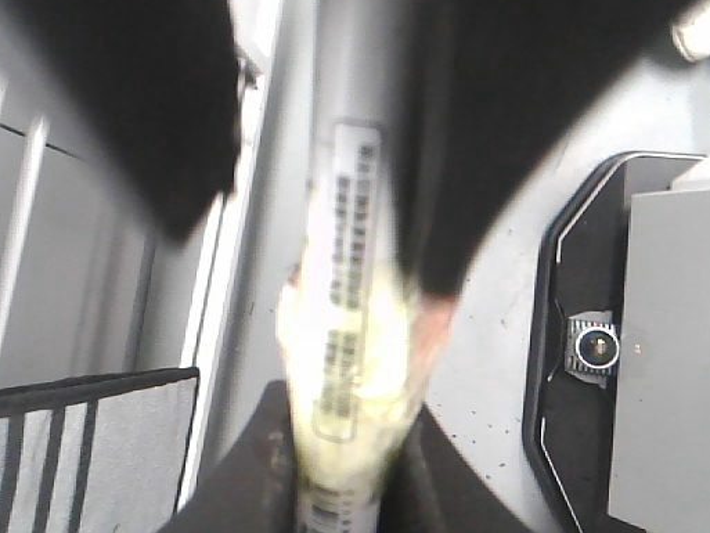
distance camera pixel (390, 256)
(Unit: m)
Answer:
approximately 0.085 m
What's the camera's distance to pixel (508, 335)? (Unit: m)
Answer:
approximately 1.006 m
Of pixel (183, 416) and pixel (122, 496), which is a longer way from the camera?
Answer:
pixel (183, 416)
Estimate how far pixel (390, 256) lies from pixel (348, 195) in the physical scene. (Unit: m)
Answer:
approximately 0.009 m
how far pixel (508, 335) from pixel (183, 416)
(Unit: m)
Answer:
approximately 0.548 m
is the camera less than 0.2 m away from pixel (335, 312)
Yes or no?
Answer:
yes
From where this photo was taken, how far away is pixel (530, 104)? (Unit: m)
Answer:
approximately 0.068 m
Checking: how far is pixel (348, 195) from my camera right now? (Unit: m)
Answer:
approximately 0.082 m
